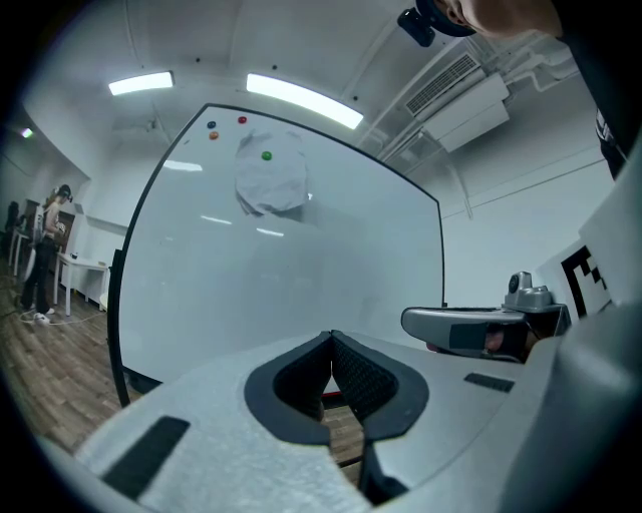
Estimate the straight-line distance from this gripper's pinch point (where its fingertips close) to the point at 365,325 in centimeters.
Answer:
39.5

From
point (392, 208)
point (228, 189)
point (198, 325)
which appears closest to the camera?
point (198, 325)

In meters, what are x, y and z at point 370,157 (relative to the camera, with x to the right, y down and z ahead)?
(0.190, -0.421, 0.571)

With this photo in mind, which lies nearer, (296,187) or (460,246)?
(296,187)

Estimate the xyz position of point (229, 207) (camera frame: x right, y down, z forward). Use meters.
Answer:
(-0.249, -0.123, 0.342)

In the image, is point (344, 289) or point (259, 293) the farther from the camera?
point (344, 289)

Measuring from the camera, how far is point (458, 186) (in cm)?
130.7

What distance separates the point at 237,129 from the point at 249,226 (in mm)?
350

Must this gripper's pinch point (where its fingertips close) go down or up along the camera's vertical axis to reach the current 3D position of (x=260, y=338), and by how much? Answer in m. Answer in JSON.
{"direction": "down", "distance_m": 0.151}

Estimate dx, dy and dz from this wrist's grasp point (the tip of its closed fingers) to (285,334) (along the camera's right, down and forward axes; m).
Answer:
(-0.112, 0.148, 0.246)

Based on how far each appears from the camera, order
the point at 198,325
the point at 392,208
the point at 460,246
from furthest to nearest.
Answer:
the point at 460,246
the point at 392,208
the point at 198,325

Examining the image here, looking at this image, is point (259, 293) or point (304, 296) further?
point (304, 296)

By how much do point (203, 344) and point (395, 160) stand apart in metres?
2.626

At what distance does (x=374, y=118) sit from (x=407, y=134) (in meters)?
0.491

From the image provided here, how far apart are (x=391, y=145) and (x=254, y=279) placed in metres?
2.255

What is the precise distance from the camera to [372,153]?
6.167 feet

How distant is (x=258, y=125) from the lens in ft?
1.294

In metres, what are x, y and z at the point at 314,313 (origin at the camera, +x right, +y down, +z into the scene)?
(-0.031, 0.155, 0.393)

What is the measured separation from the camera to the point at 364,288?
46.5 cm

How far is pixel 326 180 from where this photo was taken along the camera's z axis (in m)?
0.465

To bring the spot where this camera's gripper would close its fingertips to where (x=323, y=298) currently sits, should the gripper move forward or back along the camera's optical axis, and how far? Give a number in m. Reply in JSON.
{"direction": "forward", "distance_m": 0.298}

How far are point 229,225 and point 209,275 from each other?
0.425 feet

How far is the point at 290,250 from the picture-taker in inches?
15.40

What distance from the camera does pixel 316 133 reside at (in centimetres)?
48.2

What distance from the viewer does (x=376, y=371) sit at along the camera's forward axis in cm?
6.0

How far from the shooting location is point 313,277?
40.6cm

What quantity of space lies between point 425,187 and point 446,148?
61.0 cm
